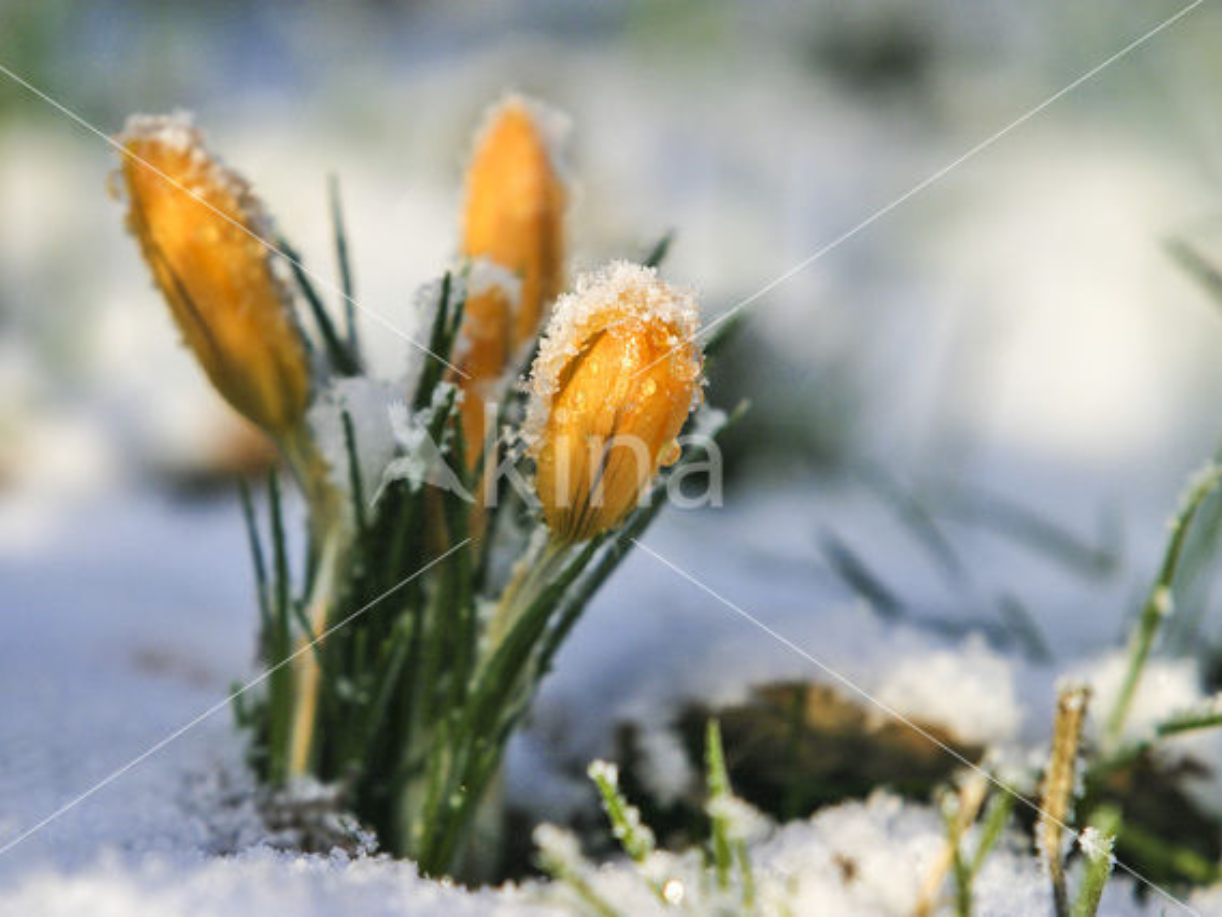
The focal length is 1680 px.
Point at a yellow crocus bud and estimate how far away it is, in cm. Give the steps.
Pixel: (508, 246)
Endpoints: (474, 461), (530, 104)
Size in pixels = √((530 − 474)² + (461 − 104)²) = 361 px
True size ≈ 3.7 cm
Distance = focal length × true size ÷ size in pixels = 1680 × 3.7 ÷ 361 = 17.2 cm
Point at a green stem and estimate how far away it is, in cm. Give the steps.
Pixel: (323, 590)
Endpoints: (306, 431), (306, 771)
Size in pixels = 771 − 431 = 340 px
True size ≈ 3.4 cm
Distance = focal length × true size ÷ size in pixels = 1680 × 3.4 ÷ 340 = 16.8 cm
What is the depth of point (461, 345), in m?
0.166
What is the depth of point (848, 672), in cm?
18.6
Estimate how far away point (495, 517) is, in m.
0.171
